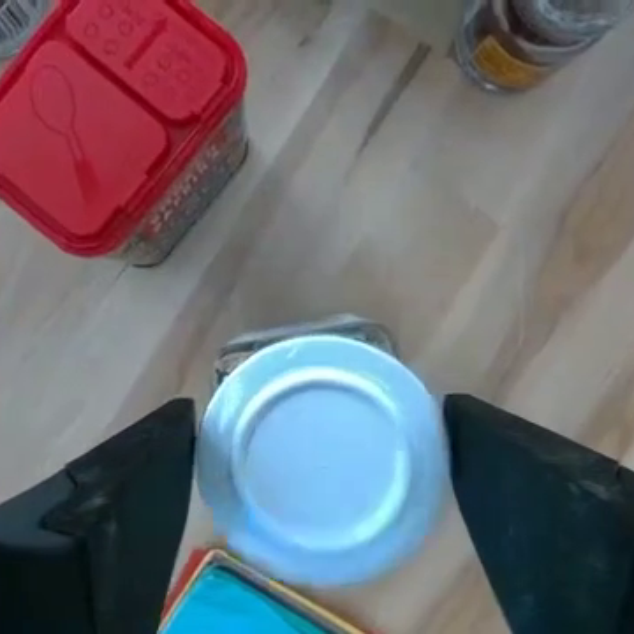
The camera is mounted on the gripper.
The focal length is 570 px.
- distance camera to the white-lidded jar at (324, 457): 9.6 centimetres
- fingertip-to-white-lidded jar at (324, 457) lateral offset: right by 0.1 centimetres
